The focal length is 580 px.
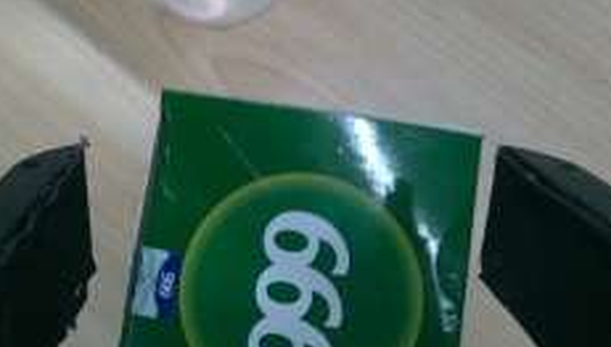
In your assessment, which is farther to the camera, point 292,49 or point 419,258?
point 292,49

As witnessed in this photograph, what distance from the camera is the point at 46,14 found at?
0.205m

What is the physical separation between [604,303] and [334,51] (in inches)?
5.91

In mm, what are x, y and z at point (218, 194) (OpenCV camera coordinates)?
(-20, 5, 128)

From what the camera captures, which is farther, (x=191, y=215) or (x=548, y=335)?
(x=191, y=215)

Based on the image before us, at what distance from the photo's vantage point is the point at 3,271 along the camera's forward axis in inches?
2.52

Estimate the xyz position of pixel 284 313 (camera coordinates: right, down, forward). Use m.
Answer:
(-0.005, 0.030, 0.127)

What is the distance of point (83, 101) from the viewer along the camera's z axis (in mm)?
204

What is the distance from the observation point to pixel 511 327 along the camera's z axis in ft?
0.679

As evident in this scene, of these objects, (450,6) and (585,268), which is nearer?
(585,268)

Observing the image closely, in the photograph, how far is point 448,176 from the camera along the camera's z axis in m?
0.133

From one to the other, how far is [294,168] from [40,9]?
0.138m

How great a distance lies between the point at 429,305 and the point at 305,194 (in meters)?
0.036

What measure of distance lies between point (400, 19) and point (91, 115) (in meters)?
0.119

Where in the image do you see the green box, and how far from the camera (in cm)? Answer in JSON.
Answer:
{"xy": [300, 290], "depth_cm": 12.8}

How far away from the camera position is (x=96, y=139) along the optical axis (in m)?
0.203

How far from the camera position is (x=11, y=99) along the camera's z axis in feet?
0.662

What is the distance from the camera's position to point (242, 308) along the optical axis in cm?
12.6
